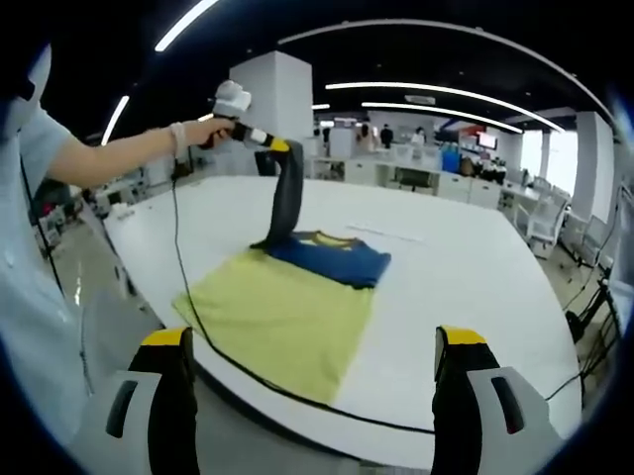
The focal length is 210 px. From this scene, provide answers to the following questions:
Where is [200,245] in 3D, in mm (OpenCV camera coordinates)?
(-357, 26, 596)

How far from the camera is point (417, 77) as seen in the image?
10.575ft

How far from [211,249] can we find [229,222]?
212 mm

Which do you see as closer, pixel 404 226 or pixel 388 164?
pixel 404 226

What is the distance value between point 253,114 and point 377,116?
488.6 cm

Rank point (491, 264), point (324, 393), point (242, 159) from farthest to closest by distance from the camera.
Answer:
point (242, 159)
point (491, 264)
point (324, 393)

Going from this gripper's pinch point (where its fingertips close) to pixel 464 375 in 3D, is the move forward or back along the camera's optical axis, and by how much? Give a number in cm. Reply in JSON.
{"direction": "back", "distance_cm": 7.5}

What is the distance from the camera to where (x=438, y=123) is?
201.31 inches

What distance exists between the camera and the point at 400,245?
0.56 meters

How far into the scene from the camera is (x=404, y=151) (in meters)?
2.15

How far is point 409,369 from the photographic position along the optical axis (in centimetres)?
23.9

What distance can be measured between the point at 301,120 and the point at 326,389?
3535 millimetres

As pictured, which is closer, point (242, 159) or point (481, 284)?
point (481, 284)

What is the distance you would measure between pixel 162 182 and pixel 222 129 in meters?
6.28

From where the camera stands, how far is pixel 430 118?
5170mm

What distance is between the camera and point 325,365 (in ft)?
0.86

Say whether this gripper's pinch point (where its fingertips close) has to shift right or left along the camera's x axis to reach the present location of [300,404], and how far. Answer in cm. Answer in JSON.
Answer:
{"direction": "left", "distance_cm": 2.8}

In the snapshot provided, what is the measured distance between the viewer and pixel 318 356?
27.7cm

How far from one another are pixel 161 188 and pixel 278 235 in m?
6.19

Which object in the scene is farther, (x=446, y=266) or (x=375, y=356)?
(x=446, y=266)

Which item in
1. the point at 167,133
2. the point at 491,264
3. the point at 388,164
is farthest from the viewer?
the point at 388,164

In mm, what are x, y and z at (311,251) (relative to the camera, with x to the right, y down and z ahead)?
(-6, 37, 543)

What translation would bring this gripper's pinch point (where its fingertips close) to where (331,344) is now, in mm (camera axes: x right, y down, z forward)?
(16, 111, 168)

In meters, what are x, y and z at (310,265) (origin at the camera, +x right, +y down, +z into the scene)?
(-0.007, 0.065, 0.487)

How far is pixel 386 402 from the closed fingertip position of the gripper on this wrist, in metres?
0.19

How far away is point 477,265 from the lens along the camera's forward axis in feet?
1.46

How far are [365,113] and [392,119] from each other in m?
0.94
